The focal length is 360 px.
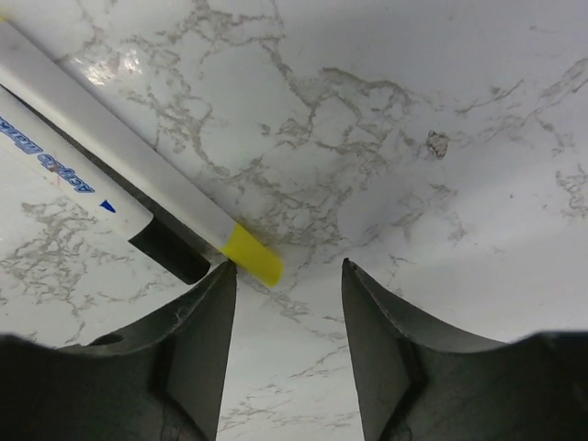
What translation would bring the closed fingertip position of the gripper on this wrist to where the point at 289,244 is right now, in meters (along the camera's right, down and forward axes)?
(0.001, -0.011, 0.001)

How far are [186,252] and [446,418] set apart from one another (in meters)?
0.100

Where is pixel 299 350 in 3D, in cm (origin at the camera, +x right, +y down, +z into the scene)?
(0.4, 7.0, 19.5)

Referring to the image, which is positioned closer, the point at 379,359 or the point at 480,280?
the point at 379,359

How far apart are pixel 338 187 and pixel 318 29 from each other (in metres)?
0.055

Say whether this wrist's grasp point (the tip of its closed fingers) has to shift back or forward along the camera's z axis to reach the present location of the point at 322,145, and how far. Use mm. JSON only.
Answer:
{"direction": "back", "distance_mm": 23}

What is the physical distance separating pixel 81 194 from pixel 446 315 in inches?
7.25

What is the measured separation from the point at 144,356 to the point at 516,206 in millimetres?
161

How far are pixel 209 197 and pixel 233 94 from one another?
3.8 centimetres

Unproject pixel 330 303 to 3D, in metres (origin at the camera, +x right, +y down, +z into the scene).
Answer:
(0.019, 0.040, 0.176)

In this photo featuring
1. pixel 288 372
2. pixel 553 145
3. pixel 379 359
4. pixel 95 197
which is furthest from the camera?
pixel 288 372

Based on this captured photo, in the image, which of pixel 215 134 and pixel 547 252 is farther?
pixel 547 252

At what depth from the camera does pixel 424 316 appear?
0.090 m

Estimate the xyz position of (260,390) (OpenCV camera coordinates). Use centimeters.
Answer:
(-1.9, 10.1, 21.2)

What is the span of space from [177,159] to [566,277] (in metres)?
0.211

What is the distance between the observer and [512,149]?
14.0cm

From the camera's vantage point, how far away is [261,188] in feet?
0.433

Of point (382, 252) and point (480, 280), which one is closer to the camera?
point (382, 252)

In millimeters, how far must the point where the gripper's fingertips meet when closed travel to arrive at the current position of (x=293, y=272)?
11

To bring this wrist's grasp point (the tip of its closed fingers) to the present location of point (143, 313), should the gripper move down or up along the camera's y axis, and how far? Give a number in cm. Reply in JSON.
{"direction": "down", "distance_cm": 2.1}

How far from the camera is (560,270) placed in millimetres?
191

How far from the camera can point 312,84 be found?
0.113 m

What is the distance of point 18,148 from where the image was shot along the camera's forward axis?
0.098 metres

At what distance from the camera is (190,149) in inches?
4.68

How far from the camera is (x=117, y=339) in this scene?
0.075m

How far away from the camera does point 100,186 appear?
110mm

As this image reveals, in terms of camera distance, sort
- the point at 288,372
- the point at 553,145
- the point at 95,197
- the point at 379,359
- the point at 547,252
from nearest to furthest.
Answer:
the point at 379,359 < the point at 95,197 < the point at 553,145 < the point at 547,252 < the point at 288,372
